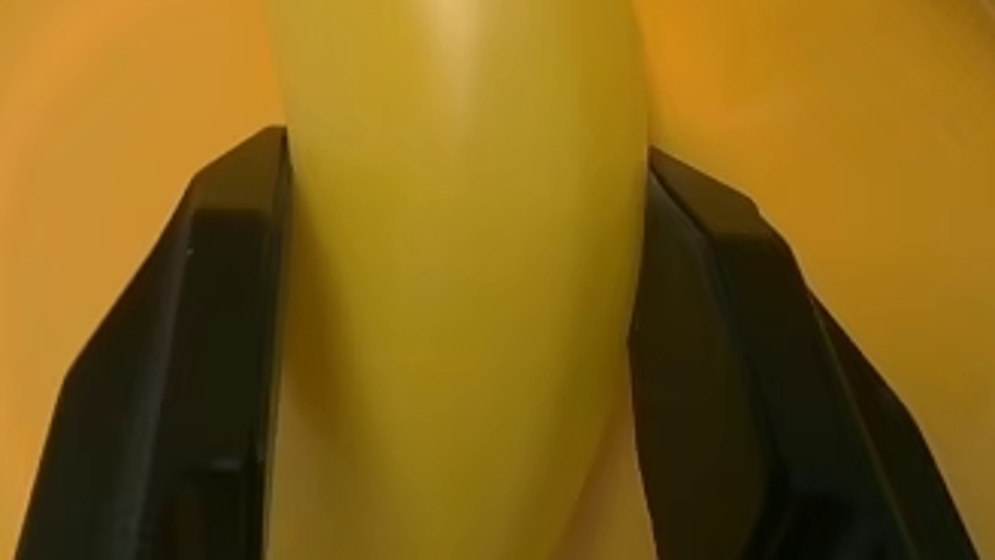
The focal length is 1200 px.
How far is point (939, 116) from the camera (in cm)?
11.9
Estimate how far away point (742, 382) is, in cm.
9.0
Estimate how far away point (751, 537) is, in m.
0.086
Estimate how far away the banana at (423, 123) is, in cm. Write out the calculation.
True size ≈ 3.4 cm
Edges: (290, 137), (648, 100)
Apparent size = √((648 - 290)² + (137 - 100)²) = 360 px
Depth = focal length × true size / apparent size = 1200 × 3.4 / 360 = 11.3 cm
